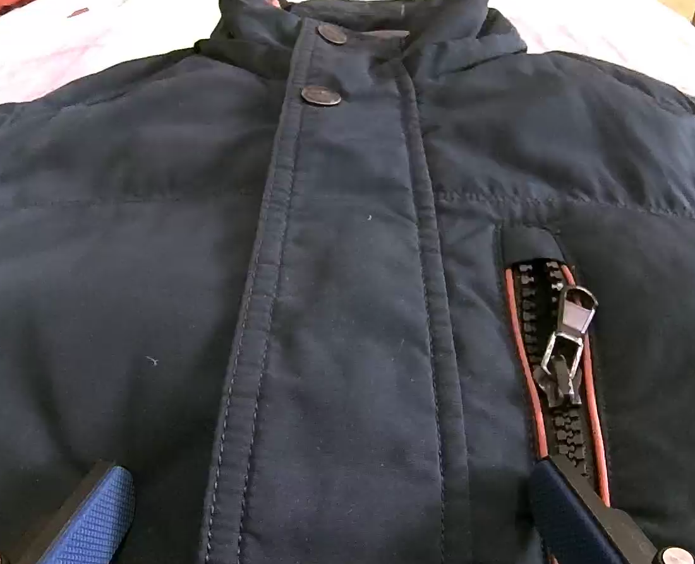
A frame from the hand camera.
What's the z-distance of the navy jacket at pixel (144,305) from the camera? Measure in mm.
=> 117
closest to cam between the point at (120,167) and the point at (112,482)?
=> point at (112,482)
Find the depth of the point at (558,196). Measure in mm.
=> 150
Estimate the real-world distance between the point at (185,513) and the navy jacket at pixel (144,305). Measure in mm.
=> 64
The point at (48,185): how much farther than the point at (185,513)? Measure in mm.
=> 60
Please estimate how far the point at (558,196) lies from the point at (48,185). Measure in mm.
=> 221
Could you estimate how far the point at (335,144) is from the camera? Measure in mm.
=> 146
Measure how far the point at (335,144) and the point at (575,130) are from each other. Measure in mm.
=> 115
